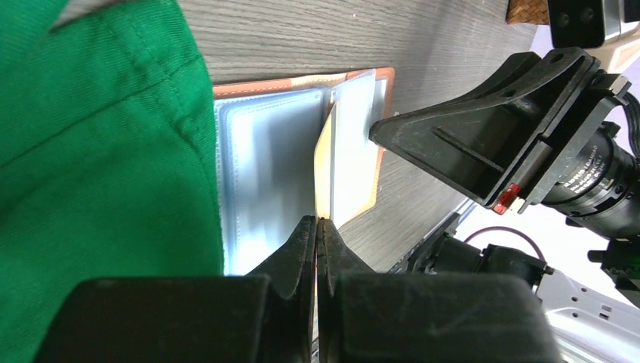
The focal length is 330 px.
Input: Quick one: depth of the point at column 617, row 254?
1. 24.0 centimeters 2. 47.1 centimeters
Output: 1
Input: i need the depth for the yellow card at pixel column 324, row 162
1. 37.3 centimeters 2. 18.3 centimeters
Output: 2
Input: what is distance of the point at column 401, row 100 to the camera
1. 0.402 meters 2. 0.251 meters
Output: 2
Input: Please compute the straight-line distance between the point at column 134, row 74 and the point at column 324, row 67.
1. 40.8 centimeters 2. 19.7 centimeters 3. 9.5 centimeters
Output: 3
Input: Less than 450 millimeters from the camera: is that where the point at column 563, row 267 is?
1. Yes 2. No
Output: 2
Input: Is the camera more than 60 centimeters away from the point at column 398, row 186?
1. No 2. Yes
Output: 1
